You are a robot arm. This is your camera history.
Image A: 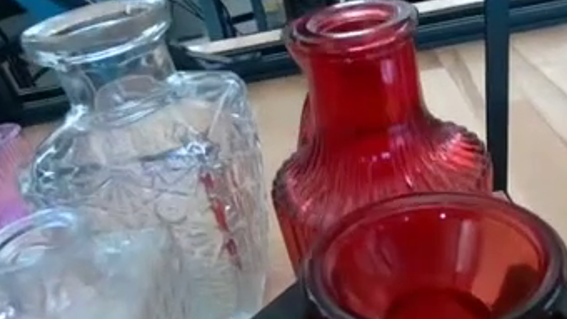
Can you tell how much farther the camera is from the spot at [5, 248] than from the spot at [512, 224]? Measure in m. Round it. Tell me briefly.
0.06 m, approximately.
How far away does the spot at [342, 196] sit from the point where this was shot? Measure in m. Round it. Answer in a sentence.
It's about 0.14 m away.
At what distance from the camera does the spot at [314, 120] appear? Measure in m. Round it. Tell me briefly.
Looks like 0.15 m.
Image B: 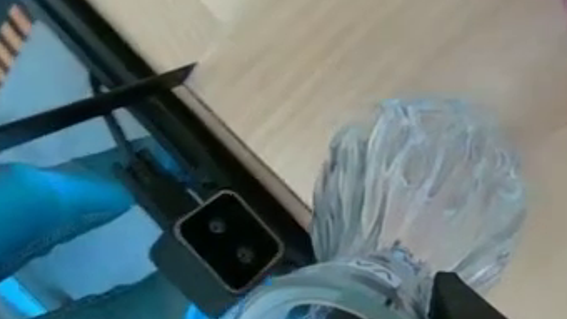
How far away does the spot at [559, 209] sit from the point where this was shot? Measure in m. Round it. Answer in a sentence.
It's roughly 0.17 m from the lens.
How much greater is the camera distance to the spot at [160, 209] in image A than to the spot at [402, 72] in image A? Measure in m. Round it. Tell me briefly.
by 0.04 m
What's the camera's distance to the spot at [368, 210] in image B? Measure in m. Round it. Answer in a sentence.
It's about 0.12 m away.
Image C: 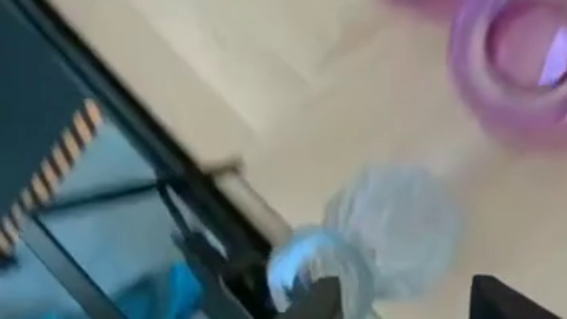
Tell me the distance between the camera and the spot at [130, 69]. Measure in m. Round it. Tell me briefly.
Approximately 0.40 m.
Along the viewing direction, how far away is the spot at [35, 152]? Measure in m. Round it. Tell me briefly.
Close to 0.46 m.
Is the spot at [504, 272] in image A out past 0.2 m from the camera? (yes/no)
no
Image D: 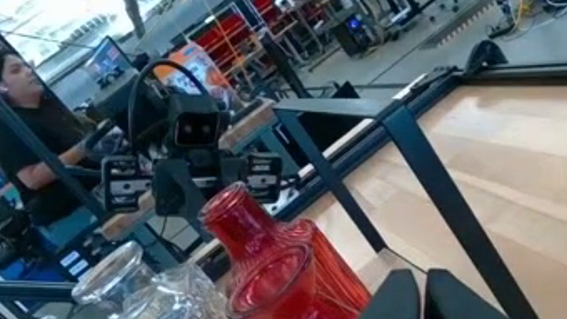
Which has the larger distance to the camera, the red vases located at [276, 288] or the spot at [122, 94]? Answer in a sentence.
The spot at [122, 94] is further.
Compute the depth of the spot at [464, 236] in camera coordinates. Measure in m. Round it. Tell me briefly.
0.20 m from the camera.
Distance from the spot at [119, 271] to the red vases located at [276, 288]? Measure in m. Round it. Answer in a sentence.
It comes to 0.10 m.
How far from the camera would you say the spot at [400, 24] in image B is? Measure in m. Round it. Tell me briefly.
Roughly 0.17 m.
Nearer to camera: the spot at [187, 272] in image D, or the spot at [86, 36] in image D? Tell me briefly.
The spot at [187, 272] in image D.
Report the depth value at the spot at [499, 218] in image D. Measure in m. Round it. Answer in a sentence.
Its depth is about 0.42 m.
